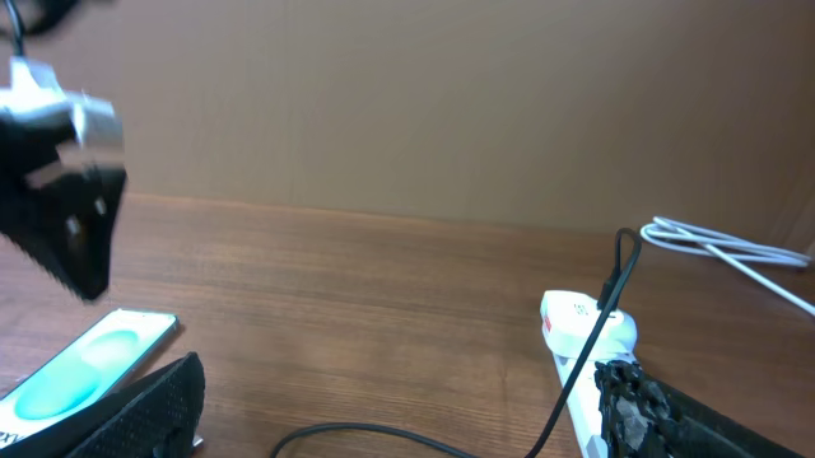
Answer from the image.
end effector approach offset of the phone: 17.6 centimetres.
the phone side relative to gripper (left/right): Left.
